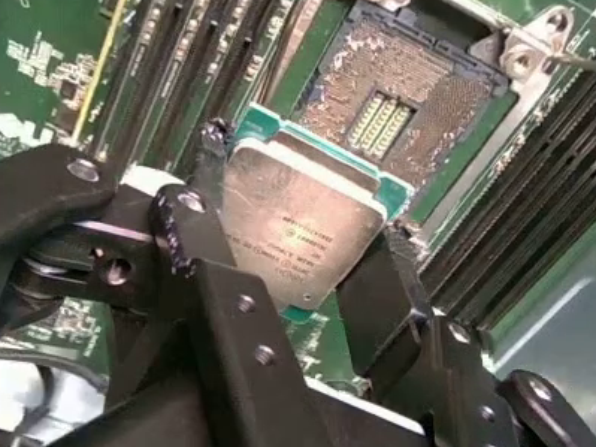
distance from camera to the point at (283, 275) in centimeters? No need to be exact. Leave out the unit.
15
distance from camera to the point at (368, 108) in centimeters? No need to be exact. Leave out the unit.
18
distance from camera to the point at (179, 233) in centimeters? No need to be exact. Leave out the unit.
10
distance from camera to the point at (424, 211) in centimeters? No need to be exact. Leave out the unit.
20
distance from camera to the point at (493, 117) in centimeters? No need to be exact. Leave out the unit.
18
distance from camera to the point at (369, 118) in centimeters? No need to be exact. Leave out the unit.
18
